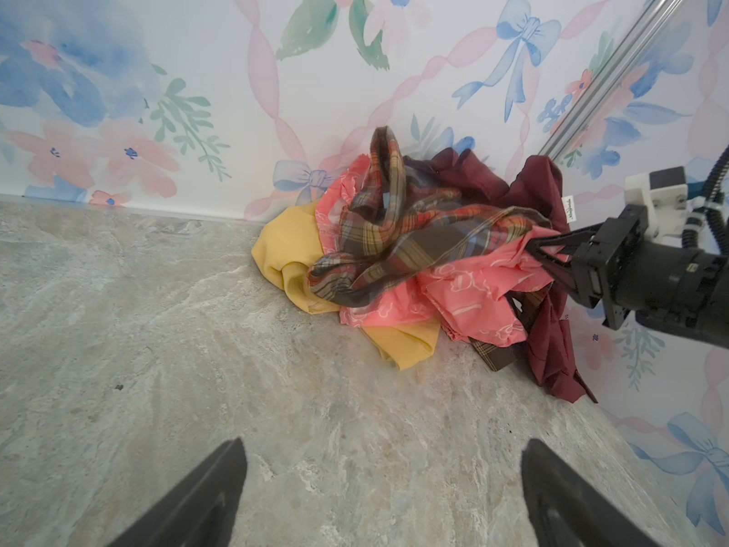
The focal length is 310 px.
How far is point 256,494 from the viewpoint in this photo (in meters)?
0.26

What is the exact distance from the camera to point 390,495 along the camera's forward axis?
0.30m

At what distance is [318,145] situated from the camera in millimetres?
480

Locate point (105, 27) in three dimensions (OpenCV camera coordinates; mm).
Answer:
(-248, -222, 316)

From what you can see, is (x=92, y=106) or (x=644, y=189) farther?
(x=92, y=106)

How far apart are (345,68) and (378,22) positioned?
0.07 meters

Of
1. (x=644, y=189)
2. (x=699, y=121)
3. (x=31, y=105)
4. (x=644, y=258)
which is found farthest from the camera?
(x=699, y=121)

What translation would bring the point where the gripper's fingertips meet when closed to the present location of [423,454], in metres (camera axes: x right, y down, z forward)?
(0.062, 0.139, 0.246)

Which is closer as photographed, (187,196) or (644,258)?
(644,258)

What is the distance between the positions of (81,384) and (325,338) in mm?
223

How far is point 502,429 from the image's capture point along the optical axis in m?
0.41

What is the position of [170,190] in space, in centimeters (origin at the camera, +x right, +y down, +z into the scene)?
(-26.4, -10.6, 43.9)

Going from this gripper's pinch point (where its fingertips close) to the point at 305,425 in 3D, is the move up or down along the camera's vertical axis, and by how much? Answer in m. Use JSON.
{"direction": "down", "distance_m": 0.090}

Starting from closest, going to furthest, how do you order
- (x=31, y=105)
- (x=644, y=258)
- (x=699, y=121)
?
1. (x=644, y=258)
2. (x=31, y=105)
3. (x=699, y=121)

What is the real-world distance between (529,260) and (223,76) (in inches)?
16.18

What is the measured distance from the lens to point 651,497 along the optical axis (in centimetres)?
44.4

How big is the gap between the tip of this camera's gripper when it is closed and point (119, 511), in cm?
23.8

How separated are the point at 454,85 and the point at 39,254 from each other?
0.57m

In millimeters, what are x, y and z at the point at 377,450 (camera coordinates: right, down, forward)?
(15, 176, 321)

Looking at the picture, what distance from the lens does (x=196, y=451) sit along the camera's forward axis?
0.26 meters

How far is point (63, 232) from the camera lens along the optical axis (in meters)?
0.35

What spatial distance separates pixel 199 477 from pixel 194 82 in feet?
1.37

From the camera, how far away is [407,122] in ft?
1.69

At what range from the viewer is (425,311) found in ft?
1.47

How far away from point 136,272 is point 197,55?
233mm

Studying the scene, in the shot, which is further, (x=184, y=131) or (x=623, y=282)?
(x=184, y=131)

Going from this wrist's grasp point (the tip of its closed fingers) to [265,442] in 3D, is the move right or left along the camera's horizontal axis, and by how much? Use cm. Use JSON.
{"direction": "left", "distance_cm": 9.5}
